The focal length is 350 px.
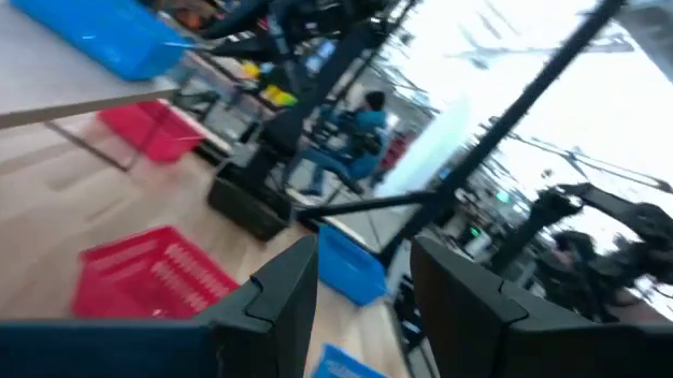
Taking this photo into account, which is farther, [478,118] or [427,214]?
[478,118]

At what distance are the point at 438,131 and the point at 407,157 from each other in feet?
1.279

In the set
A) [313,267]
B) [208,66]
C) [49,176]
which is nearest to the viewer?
[313,267]

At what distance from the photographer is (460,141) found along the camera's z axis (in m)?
3.454

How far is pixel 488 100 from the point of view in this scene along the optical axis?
363.7 centimetres

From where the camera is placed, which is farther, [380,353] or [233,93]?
[233,93]

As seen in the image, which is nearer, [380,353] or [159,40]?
[159,40]

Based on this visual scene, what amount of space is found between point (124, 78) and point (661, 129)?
356.1cm

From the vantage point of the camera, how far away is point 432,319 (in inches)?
3.40

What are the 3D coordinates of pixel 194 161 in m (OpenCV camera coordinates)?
(-0.279, -0.054, 0.683)

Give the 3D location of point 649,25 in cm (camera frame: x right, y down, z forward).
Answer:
(210.6, -110.2, 231.5)

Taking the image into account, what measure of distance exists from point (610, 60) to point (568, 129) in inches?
29.83

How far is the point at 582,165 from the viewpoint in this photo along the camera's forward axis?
3.220m

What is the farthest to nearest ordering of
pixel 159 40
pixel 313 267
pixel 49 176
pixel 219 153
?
pixel 219 153 → pixel 49 176 → pixel 159 40 → pixel 313 267

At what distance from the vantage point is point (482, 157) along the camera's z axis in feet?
2.509

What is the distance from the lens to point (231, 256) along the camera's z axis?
0.506 m

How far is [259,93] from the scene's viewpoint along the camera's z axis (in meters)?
1.834

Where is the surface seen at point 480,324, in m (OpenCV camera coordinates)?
(0.027, 0.026, 0.066)

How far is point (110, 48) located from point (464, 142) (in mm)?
3461

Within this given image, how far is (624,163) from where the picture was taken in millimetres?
3007

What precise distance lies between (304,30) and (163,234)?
308 mm

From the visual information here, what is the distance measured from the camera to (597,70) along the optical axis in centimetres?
281.9

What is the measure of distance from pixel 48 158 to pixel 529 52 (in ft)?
12.985
